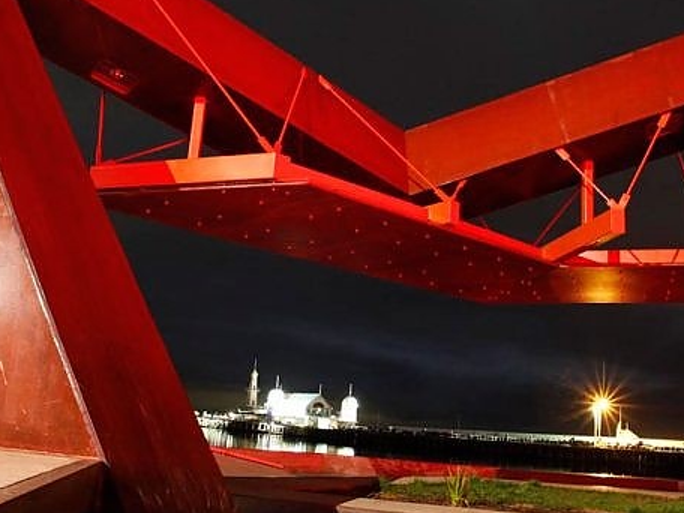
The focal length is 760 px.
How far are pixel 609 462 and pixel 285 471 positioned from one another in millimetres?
58880

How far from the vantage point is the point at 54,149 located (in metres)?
5.70

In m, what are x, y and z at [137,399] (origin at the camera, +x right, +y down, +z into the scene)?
(-1.33, 0.92, 5.02)

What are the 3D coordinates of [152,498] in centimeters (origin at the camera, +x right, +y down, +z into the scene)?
(-107, 136, 439)

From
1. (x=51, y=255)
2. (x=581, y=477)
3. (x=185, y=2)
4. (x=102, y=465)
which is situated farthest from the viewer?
(x=581, y=477)

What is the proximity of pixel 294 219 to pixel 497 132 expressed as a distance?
3.78 metres

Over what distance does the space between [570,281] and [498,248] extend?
3.06 m

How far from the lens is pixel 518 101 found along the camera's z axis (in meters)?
11.1

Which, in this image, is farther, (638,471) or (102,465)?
(638,471)

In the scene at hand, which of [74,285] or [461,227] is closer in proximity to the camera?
[74,285]

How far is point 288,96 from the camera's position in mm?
10149

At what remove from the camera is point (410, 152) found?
12.2m

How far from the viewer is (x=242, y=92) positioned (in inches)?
366

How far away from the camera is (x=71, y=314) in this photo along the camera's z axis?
4.68 m

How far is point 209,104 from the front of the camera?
960 centimetres

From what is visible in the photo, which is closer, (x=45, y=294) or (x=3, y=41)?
(x=45, y=294)

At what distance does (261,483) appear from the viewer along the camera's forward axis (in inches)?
419

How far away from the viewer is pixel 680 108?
406 inches

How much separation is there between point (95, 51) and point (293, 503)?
5.47 metres

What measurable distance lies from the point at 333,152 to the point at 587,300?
20.8 ft

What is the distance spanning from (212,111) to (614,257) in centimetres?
665

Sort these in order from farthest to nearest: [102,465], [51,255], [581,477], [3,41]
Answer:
[581,477] → [3,41] → [51,255] → [102,465]

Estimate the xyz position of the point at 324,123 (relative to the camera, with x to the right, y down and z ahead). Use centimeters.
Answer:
(-25, -191, 1081)
